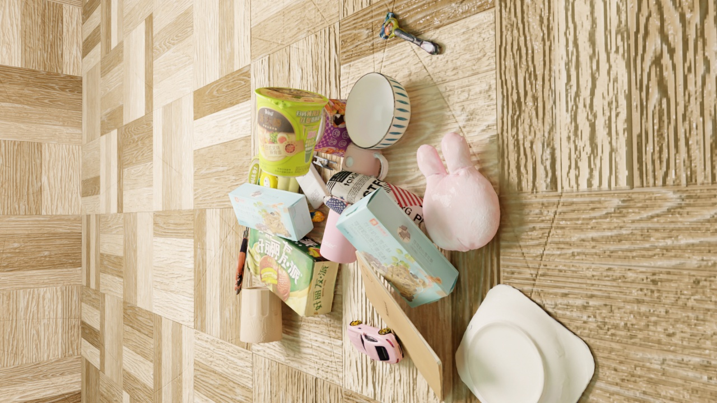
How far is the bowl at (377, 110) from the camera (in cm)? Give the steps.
Opposite edges: (377, 72), (377, 149)
True span ≈ 12.0 cm
Span in pixels = 149 - 72 = 77 px
Focal length ≈ 510 px
Distance = focal length × true span / span in pixels = 510 × 12.0 / 77 = 79.5 cm
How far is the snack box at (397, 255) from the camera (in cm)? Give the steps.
Opposite edges: (354, 203), (441, 298)
True span ≈ 18.1 cm
Span in pixels = √((441 - 354)² + (298 - 203)²) = 129 px
Distance = focal length × true span / span in pixels = 510 × 18.1 / 129 = 71.6 cm
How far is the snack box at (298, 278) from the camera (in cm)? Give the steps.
Opposite edges: (246, 264), (338, 264)
True span ≈ 17.9 cm
Span in pixels = 338 - 246 = 92 px
Distance = focal length × true span / span in pixels = 510 × 17.9 / 92 = 99.2 cm
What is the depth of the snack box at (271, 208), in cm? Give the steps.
Opposite edges: (230, 200), (311, 220)
True span ≈ 16.3 cm
Span in pixels = √((311 - 230)² + (220 - 200)²) = 83 px
Distance = focal length × true span / span in pixels = 510 × 16.3 / 83 = 100.2 cm
